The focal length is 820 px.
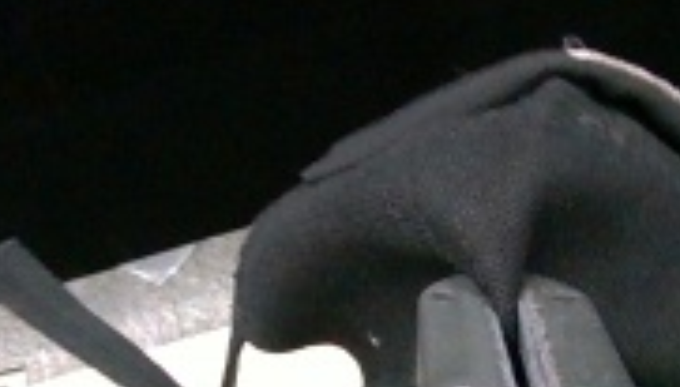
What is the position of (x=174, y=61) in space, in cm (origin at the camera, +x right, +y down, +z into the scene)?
(-21.7, -17.2, 114.0)

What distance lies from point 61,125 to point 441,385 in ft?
3.752

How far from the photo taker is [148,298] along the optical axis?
4.520 ft

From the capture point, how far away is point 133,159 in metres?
1.222

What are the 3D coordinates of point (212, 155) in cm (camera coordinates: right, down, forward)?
(-18.7, -5.3, 125.6)

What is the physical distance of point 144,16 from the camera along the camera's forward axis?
3.566 feet

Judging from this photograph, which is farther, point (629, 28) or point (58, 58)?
point (629, 28)

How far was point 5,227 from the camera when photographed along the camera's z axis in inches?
48.82

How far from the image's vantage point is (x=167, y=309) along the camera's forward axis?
1356 millimetres

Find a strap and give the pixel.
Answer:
[92,336]

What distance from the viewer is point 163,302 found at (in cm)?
137.0

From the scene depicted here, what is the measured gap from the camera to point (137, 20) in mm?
1087

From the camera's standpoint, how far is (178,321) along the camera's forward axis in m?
1.336

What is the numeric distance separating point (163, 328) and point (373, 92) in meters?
0.504

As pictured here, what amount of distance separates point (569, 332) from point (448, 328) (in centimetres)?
1.4

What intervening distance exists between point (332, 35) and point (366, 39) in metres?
0.051
